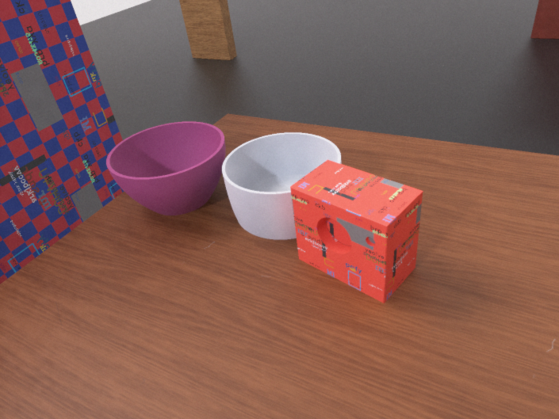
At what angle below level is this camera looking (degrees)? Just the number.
36
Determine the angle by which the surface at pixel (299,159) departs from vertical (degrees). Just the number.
4
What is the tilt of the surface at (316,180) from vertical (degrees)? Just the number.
90
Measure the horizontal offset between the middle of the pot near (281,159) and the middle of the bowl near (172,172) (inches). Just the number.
4.4
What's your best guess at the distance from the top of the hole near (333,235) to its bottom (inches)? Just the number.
0.4
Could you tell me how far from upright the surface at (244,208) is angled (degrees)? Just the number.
3
